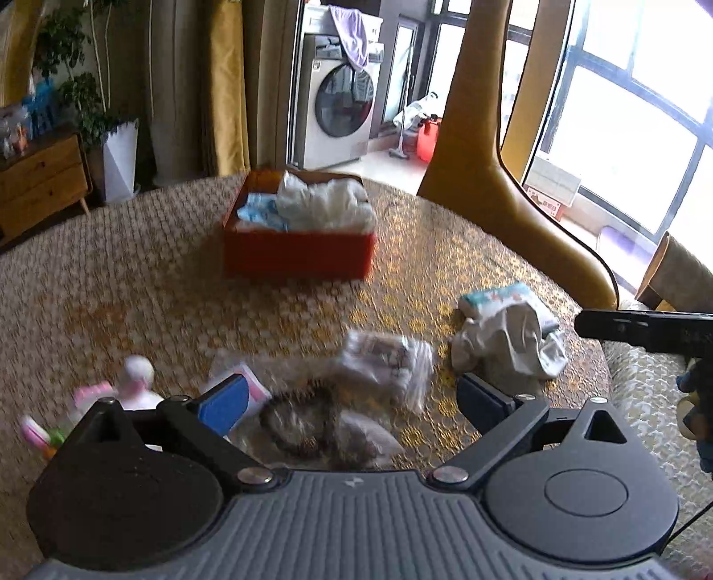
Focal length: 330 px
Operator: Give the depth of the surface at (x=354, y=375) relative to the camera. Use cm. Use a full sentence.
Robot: The estimated depth of the surface at (x=354, y=375) from the camera is 29.5 centimetres.
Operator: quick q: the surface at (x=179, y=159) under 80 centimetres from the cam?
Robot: No.
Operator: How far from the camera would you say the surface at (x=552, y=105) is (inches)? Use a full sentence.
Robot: The range from the camera to the surface at (x=552, y=105) is 30.7 inches.
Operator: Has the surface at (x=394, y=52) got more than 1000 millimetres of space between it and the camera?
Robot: Yes.
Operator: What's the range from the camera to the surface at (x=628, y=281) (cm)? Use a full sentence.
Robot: The surface at (x=628, y=281) has a depth from the camera of 157.7 centimetres.
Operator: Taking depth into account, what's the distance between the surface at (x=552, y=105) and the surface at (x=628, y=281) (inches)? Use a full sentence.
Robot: The estimated distance from the surface at (x=628, y=281) to the surface at (x=552, y=105) is 57.7 inches.
